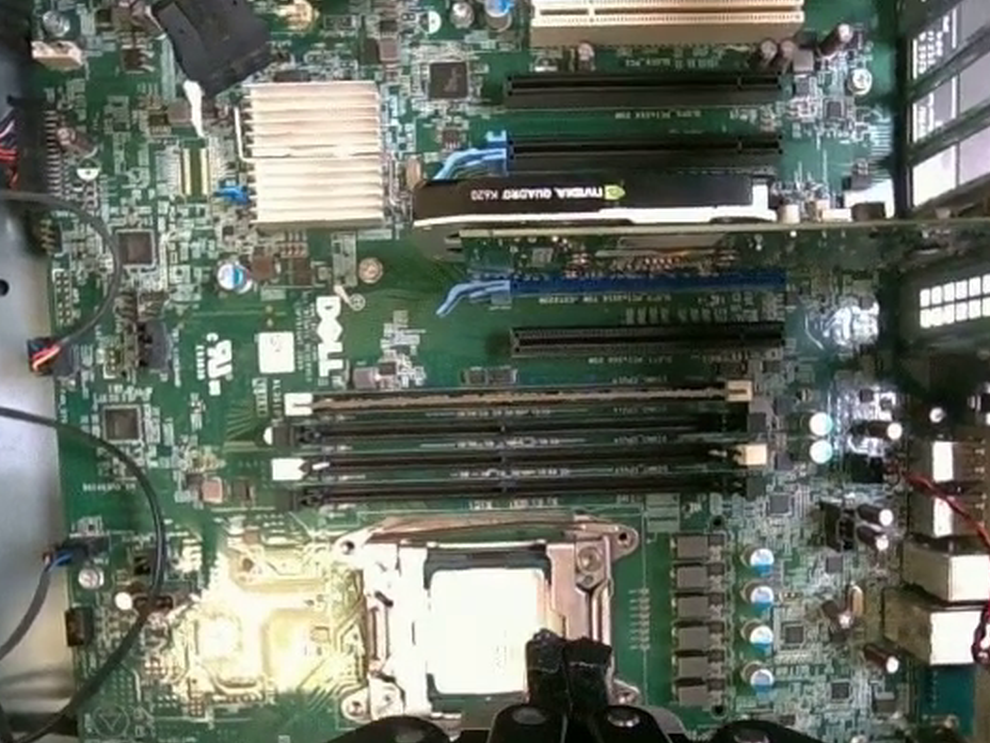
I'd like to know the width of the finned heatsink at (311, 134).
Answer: About 43 millimeters
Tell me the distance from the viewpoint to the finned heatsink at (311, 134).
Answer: About 234 millimeters
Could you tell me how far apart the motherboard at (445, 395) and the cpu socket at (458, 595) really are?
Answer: About 66 millimeters
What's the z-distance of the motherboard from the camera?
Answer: About 242 millimeters
